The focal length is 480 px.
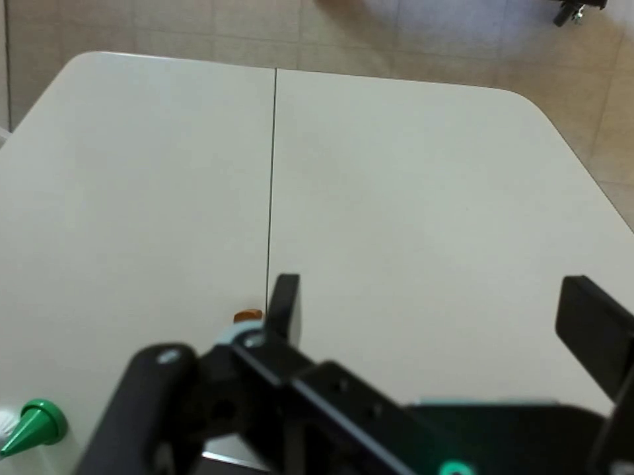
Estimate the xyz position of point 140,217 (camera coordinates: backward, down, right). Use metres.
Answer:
(-0.554, -0.023, -0.196)

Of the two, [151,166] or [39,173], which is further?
[39,173]

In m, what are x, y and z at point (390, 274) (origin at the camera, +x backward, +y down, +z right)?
(-0.482, 0.037, 0.074)

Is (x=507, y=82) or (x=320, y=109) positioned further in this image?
(x=507, y=82)

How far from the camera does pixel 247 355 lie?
111mm

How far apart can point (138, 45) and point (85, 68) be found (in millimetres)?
825

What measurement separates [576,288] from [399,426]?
0.315 feet

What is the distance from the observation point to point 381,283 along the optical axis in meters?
0.488

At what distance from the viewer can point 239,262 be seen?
53.2 cm

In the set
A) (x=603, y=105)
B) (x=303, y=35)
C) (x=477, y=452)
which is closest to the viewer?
(x=477, y=452)

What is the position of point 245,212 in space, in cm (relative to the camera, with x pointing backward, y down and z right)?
(-51.3, -2.6, -7.5)

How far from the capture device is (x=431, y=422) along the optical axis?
81 millimetres

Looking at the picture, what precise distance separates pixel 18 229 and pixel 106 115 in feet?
0.675

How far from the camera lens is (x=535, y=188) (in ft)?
1.367

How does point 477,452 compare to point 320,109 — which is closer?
point 477,452

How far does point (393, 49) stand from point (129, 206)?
746 mm

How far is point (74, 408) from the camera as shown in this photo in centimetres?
67.5

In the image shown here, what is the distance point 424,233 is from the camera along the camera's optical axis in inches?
18.10

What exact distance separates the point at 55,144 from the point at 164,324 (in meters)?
0.239

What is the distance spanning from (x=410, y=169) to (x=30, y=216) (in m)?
0.460

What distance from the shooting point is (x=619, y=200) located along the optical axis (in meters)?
1.013

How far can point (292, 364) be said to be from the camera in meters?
0.106

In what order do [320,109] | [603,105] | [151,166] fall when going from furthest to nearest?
1. [603,105]
2. [151,166]
3. [320,109]
